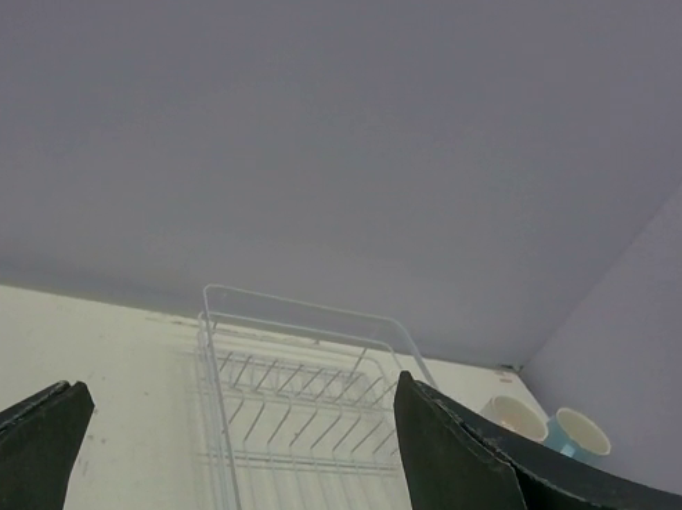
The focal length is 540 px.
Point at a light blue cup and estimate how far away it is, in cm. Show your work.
Location: (574, 436)
Edges: (548, 422), (609, 452)
Span in pixels = √((609 - 548)² + (452 - 422)²) = 68 px
True span ≈ 8.9 cm
Distance from the camera = focal length × true span / span in pixels = 540 × 8.9 / 68 = 70.7 cm
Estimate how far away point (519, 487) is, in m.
0.079
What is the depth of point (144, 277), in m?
0.805
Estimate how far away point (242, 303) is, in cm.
86.8
